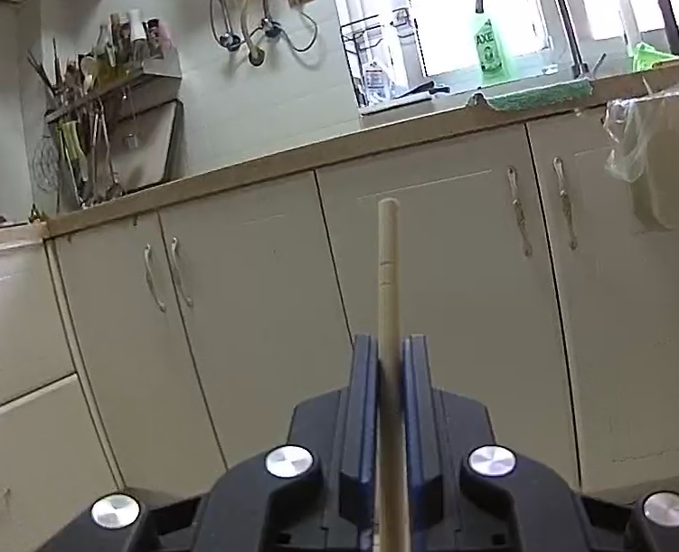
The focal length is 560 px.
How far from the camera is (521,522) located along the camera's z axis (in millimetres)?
70

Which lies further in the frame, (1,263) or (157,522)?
(1,263)

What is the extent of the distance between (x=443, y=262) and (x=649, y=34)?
914mm

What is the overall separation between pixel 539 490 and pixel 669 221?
74.4cm

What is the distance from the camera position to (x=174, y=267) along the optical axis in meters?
1.123

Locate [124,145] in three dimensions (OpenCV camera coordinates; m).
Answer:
(-0.686, -0.395, 1.632)

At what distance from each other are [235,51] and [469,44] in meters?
0.699

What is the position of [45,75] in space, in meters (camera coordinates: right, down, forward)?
(-1.035, -0.657, 1.643)

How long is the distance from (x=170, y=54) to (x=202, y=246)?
874 millimetres

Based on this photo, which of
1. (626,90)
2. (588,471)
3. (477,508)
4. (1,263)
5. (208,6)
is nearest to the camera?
(477,508)

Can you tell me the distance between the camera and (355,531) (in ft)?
0.250

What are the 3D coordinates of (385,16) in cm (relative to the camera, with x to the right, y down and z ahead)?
(12.4, -74.0, 147.2)

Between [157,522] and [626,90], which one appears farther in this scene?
[626,90]

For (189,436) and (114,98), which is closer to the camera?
(189,436)

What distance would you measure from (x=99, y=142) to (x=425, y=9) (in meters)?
1.079

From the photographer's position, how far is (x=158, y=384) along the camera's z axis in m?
1.210

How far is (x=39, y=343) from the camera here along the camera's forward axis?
1194mm

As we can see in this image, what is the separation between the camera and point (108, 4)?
5.600 ft

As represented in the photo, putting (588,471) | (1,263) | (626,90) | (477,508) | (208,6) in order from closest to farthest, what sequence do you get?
(477,508)
(626,90)
(588,471)
(1,263)
(208,6)

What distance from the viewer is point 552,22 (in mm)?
1293

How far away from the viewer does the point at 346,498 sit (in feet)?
0.261

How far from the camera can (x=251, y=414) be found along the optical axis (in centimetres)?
113.0

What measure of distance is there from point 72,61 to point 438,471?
81.02 inches
